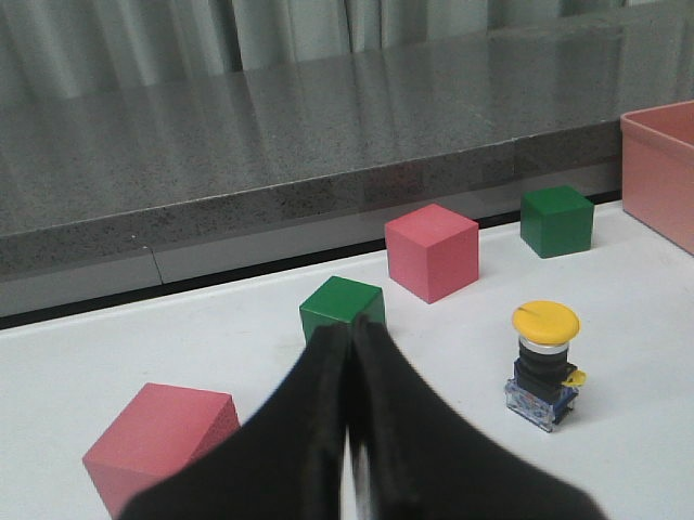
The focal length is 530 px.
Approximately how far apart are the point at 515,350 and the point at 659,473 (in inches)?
4.92

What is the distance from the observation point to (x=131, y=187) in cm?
54.6

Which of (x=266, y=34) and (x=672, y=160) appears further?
(x=266, y=34)

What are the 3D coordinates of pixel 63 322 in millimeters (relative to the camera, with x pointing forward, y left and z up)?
(520, 276, -84)

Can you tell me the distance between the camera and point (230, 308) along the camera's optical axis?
0.51 meters

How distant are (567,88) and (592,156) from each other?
145mm

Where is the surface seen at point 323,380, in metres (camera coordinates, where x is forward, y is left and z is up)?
(0.092, 0.004, -0.025)

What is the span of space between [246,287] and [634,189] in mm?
401

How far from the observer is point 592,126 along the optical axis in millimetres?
530

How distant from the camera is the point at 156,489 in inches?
2.37

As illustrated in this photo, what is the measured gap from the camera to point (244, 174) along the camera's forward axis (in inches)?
21.21

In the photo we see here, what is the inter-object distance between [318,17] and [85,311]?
72.5cm

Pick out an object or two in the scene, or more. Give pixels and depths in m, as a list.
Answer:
- green cube (343, 311): 0.396 m

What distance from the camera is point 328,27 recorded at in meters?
1.04

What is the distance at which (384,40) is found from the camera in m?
1.07

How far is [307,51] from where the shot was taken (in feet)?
3.48

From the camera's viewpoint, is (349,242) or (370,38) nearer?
(349,242)

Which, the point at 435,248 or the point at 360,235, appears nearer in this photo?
the point at 435,248
